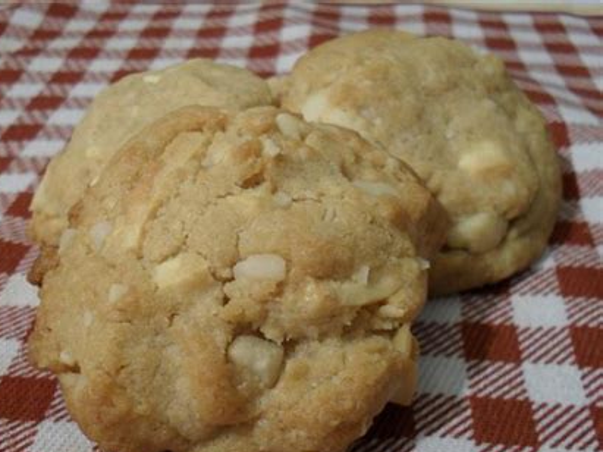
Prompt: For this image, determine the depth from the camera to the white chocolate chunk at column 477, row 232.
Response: 27.3 centimeters

